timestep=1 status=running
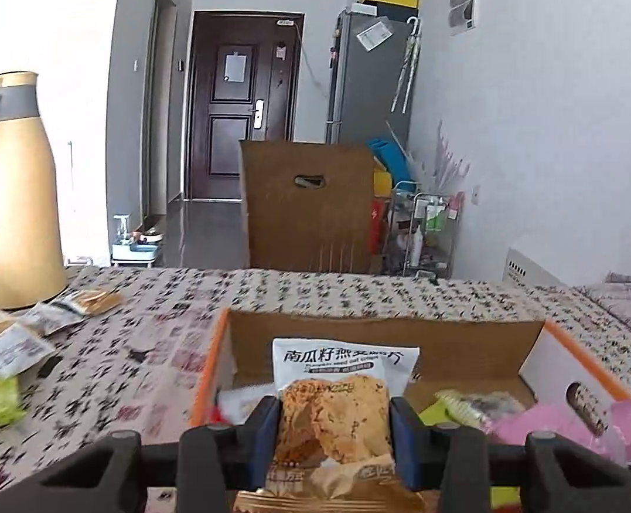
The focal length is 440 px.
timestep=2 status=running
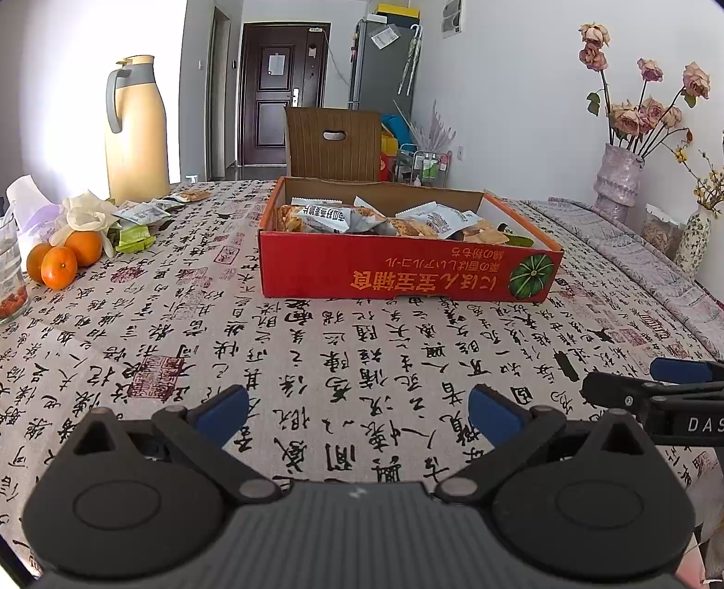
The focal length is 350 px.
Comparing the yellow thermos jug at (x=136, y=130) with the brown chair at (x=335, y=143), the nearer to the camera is the yellow thermos jug.
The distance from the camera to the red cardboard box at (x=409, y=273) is 0.3 metres.
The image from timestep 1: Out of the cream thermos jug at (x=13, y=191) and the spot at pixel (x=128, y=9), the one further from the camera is the spot at pixel (x=128, y=9).
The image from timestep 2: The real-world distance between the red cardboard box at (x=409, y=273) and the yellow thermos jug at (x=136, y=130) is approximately 0.6 metres.
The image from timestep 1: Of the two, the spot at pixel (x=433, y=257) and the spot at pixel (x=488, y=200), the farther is the spot at pixel (x=433, y=257).
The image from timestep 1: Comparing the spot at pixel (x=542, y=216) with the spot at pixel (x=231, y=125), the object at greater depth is the spot at pixel (x=231, y=125).
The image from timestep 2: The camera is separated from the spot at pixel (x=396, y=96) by 2.8 metres.
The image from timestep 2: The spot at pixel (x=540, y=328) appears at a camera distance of 0.3 metres.
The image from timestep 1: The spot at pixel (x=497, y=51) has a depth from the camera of 1.7 metres.
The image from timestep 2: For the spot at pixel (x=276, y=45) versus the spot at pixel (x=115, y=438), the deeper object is the spot at pixel (x=276, y=45).
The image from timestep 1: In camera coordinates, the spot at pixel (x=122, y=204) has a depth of 2.9 metres.
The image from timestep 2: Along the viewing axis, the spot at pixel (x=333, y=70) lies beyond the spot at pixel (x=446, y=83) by 1.9 metres.
